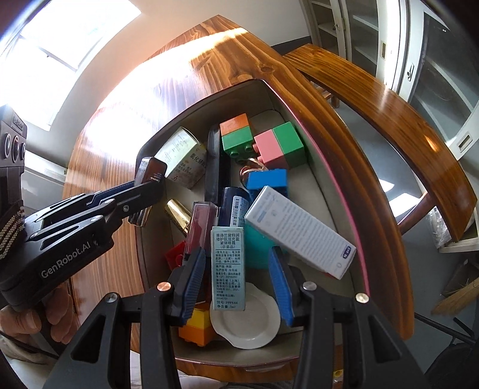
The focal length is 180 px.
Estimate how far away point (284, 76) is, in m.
0.208
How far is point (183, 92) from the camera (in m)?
0.293
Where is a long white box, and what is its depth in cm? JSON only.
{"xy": [299, 232], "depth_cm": 10.1}
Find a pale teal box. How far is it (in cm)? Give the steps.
Pixel: (228, 266)
Endpoints: (211, 268), (245, 268)
Size in the image = 245 - 211 = 34 px
Real size ≈ 2.4 cm
Depth = focal length * real size / size in the image = 180 * 2.4 / 34 = 12.7 cm
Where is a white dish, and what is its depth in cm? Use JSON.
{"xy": [248, 323], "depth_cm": 13.3}
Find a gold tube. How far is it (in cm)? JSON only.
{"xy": [178, 212], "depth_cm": 19.3}
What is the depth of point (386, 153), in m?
0.735
